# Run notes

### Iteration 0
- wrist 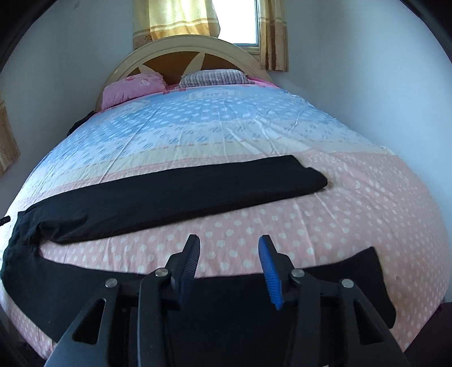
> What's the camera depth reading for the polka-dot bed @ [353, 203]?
22.9 centimetres
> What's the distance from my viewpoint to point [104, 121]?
76.9 centimetres

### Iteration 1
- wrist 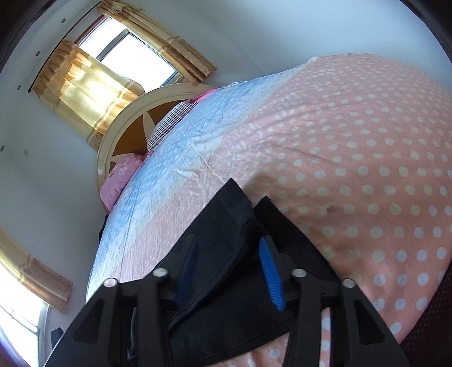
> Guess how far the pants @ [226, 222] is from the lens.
16.8 centimetres
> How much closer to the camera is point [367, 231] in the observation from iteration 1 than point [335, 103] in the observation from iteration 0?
128.2 centimetres
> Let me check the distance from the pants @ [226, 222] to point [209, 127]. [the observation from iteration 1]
50.6 centimetres
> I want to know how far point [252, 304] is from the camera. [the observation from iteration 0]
13.7 centimetres
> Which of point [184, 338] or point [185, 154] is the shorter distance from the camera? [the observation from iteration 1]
point [184, 338]
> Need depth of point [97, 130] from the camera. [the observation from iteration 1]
142.3 centimetres
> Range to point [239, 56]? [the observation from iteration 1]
154.7 centimetres
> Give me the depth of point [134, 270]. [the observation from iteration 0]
17.6 centimetres
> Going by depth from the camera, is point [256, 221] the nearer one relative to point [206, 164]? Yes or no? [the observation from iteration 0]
yes
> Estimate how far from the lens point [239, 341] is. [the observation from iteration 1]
10.8 centimetres
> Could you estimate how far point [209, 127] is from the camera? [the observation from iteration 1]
59.1 centimetres
